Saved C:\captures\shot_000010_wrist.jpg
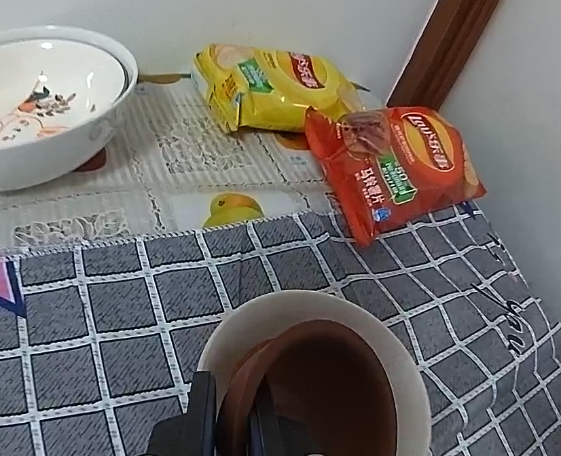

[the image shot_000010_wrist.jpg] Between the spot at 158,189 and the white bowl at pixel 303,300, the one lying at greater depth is the spot at 158,189.
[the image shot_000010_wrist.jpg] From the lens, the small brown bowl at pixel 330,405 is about 13.4 cm away.
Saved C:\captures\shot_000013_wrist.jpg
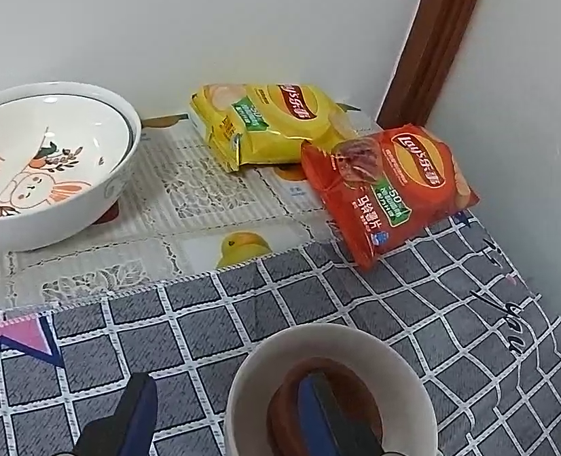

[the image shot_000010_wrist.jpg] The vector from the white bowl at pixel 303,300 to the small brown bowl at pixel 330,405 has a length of 8.5 cm.
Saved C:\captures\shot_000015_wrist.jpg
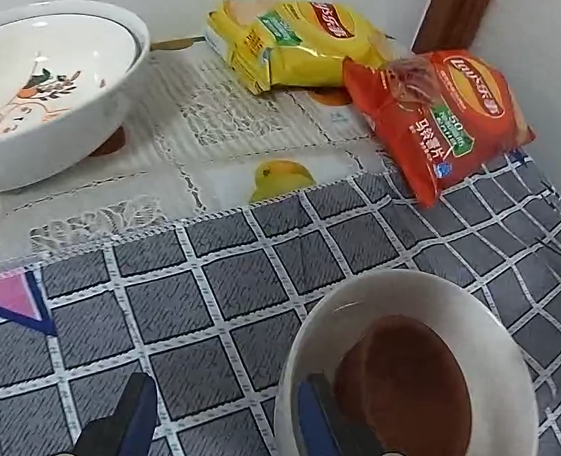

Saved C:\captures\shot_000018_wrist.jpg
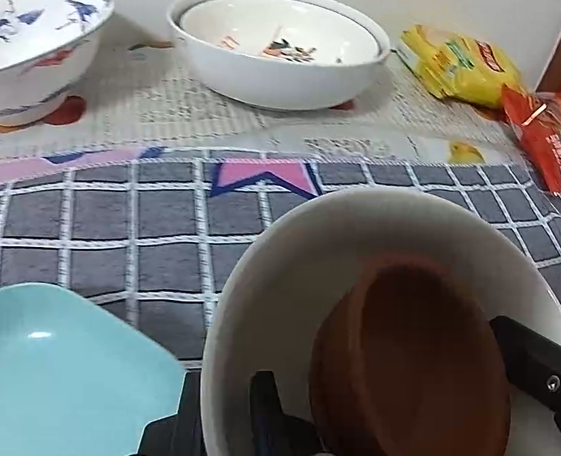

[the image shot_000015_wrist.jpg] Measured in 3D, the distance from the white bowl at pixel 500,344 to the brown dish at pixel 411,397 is 5.7 cm.
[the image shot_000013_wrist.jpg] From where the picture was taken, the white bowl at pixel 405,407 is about 22.7 cm away.
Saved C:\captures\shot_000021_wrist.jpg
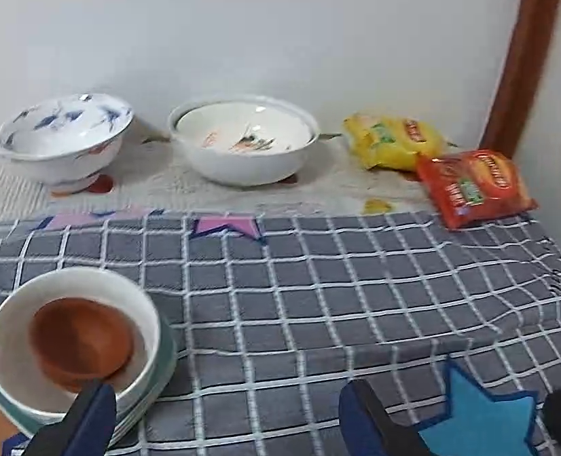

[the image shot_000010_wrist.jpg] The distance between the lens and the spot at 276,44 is 48.0 cm.
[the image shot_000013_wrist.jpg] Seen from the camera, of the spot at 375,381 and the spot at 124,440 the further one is the spot at 375,381.
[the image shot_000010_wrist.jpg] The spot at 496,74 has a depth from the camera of 51.1 cm.
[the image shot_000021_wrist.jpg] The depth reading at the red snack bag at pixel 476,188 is 52.9 cm.
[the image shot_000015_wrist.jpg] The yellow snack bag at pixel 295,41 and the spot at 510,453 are 31.5 cm apart.
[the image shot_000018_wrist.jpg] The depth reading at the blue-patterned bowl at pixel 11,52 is 32.7 cm.
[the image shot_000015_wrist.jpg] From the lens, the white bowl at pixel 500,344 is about 17.4 cm away.
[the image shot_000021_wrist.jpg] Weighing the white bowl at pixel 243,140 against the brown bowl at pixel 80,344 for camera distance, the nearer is the brown bowl.
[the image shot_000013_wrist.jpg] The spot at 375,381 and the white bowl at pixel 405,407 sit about 2.5 cm from each other.
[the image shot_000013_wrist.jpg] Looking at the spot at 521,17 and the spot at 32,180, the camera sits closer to the spot at 32,180.
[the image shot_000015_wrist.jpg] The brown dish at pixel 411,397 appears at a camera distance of 15.6 cm.
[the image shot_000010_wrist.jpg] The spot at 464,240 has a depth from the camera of 40.3 cm.
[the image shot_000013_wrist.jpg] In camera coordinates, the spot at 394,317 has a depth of 32.0 cm.
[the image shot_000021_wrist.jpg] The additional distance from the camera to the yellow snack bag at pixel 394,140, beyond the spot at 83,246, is 21.6 cm.
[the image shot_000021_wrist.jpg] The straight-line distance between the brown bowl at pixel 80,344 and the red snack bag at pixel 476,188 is 50.8 cm.
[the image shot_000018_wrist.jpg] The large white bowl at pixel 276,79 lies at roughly 29.3 cm from the camera.
